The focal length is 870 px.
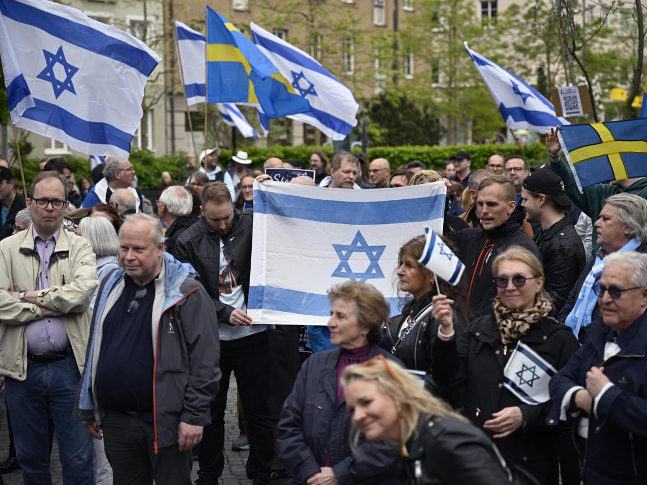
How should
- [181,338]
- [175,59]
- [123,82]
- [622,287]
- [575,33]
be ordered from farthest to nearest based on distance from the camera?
[175,59] > [575,33] > [123,82] > [181,338] > [622,287]

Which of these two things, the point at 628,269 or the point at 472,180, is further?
the point at 472,180

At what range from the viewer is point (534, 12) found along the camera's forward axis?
43.8ft

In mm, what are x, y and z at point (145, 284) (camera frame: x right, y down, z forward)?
(-1055, 249, 5192)

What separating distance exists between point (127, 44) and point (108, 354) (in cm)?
424

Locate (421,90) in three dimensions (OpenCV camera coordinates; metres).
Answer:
(4.35, -6.73, 38.56)

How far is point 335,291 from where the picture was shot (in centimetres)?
469

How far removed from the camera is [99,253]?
21.5 feet

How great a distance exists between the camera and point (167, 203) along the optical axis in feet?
27.0

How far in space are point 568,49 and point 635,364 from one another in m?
8.59

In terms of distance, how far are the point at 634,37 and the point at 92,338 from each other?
25.4 metres

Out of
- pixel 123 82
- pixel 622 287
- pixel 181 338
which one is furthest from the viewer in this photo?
pixel 123 82

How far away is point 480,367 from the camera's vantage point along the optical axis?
4.65 m

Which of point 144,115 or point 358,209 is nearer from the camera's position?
point 358,209

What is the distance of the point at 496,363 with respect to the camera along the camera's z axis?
15.2 feet

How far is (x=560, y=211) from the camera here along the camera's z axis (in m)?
6.89

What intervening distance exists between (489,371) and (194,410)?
1.70 meters

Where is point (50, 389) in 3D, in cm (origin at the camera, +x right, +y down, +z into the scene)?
(-183, 99, 587)

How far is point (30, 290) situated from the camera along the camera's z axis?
5.91 m

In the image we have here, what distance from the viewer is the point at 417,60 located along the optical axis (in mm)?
39873

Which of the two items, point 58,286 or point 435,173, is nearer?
point 58,286

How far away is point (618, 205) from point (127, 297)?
3.08 m

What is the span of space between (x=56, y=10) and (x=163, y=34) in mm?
25999
